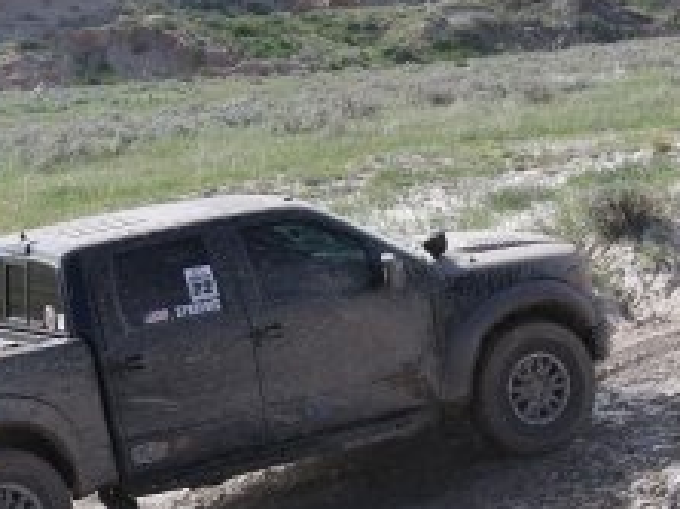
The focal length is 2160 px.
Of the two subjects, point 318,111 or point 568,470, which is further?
point 318,111

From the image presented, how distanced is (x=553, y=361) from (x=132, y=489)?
258cm

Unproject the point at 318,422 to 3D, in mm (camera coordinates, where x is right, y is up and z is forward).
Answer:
(-117, -918, 11792)

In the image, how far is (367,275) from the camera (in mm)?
11901

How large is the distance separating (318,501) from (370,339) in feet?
3.74

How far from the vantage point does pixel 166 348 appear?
1142 cm

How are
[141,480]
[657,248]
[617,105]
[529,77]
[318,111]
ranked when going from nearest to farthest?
1. [141,480]
2. [657,248]
3. [617,105]
4. [318,111]
5. [529,77]

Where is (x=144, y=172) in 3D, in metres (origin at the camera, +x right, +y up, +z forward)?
(-2.00, 0.85, 22.13)

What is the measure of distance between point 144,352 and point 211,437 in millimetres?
607

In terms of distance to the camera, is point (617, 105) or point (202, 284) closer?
point (202, 284)

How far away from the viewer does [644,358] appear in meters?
14.4

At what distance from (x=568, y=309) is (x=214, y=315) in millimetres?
2132

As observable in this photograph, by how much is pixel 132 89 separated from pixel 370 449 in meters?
47.3

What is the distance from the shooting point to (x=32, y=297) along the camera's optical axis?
11669mm

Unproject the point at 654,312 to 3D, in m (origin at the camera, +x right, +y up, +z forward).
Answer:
(2.28, -0.42, 15.83)

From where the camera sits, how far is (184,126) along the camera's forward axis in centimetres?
3158

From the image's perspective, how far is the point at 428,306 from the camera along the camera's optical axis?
12.0 metres

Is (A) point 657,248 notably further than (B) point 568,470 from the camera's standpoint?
Yes

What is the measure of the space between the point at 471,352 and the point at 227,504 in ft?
5.96

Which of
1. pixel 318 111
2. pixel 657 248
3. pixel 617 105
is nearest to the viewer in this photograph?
pixel 657 248

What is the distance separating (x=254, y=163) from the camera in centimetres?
2187

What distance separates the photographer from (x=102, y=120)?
123 feet

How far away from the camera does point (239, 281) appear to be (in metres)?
11.6
